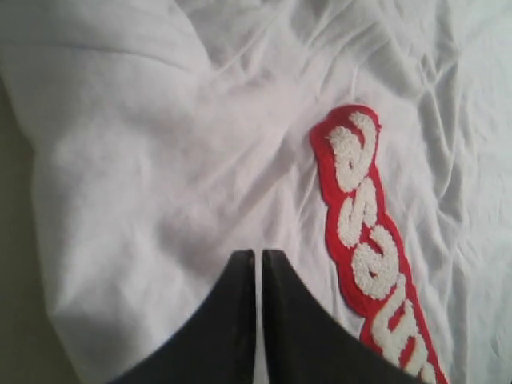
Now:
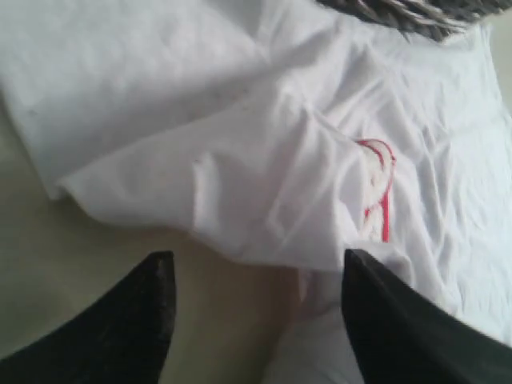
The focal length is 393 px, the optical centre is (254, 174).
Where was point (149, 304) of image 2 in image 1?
on the gripper
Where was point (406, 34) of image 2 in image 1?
out of view
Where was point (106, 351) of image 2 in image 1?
on the gripper
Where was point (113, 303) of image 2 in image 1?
on the gripper
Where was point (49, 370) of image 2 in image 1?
on the gripper
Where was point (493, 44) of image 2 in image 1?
out of view
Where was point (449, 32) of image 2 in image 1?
out of view
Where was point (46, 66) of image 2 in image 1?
out of view
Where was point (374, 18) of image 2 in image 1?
out of view
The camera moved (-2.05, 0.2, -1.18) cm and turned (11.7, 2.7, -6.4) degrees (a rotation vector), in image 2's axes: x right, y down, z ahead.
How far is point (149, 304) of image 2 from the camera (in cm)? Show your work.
In image 1: it moves with the camera, so can't triangulate
Depth: about 9.4 cm
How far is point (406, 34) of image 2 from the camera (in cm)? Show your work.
In image 1: out of view, so can't triangulate
Depth: about 30.2 cm
